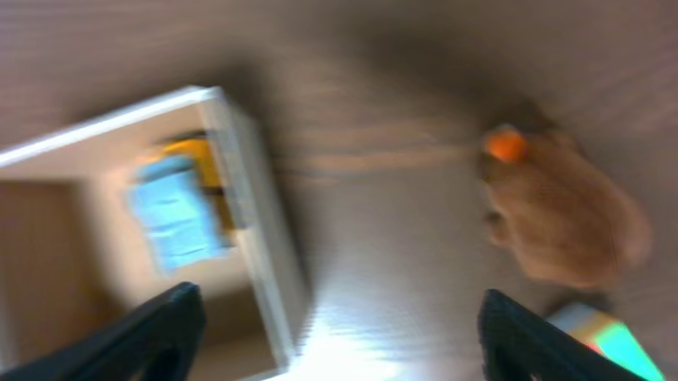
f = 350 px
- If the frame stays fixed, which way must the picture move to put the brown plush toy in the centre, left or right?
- Left.
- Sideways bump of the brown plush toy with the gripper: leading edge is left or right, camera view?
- Right.
